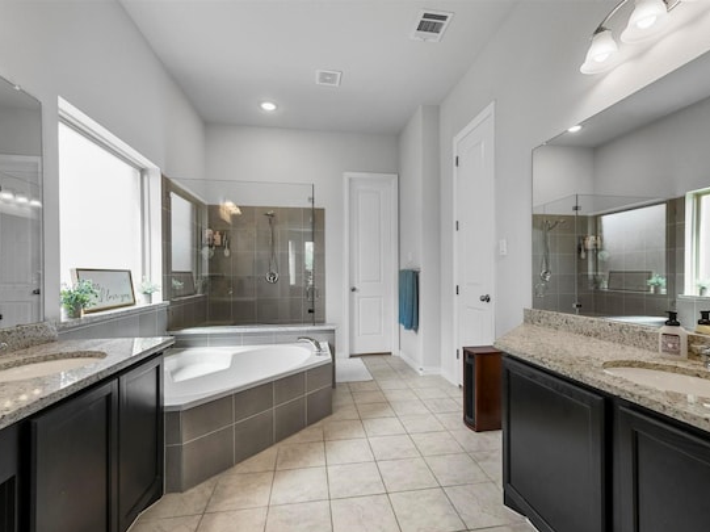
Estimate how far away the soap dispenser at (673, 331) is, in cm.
127.1
